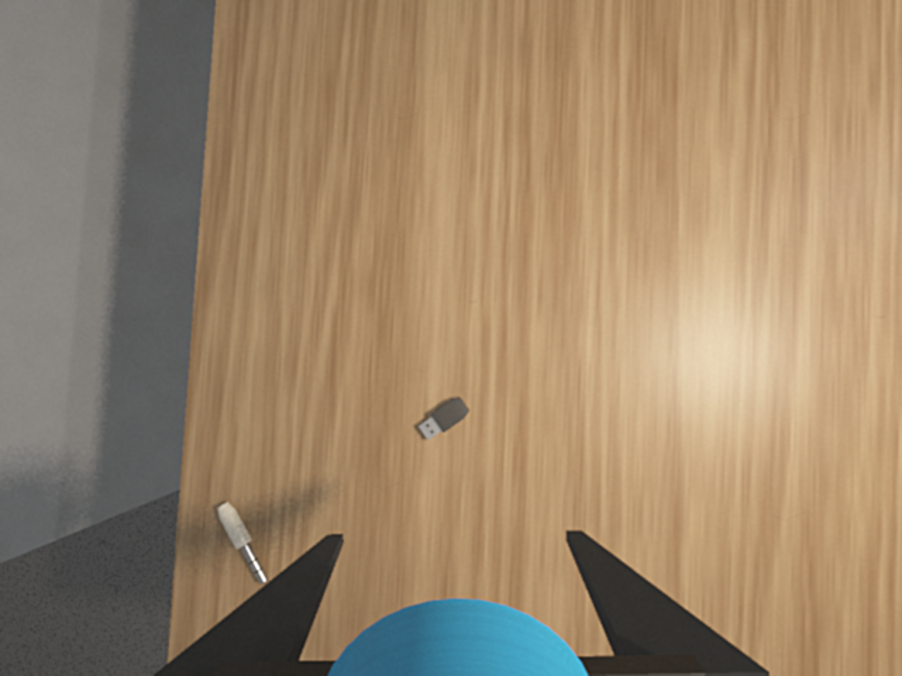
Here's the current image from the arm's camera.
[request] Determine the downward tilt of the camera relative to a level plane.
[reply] 84°.
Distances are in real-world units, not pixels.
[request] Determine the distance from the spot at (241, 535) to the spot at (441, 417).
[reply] 16.5 centimetres.
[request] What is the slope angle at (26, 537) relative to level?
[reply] 90°.
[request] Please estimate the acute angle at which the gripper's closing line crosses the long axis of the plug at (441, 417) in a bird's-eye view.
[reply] 34°.
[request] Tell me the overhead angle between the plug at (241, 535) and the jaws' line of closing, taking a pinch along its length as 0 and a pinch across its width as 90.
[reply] 59°.
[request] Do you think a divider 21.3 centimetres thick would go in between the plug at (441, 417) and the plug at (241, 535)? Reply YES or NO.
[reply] NO.
